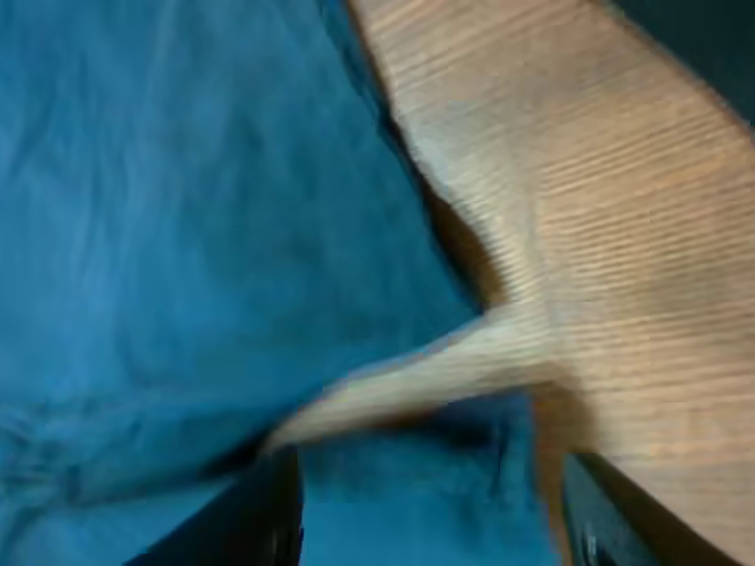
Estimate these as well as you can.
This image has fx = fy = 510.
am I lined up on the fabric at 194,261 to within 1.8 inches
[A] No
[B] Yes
[A] No
